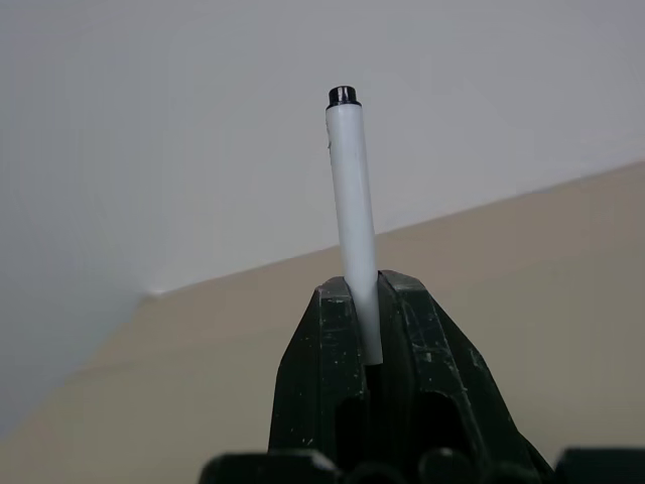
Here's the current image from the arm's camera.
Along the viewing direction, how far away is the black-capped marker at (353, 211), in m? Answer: 0.092
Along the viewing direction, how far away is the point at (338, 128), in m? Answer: 0.091
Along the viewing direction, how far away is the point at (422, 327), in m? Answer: 0.069
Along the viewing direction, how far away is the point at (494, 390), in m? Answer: 0.061
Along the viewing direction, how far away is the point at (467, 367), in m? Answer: 0.063
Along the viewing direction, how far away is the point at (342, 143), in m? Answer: 0.092
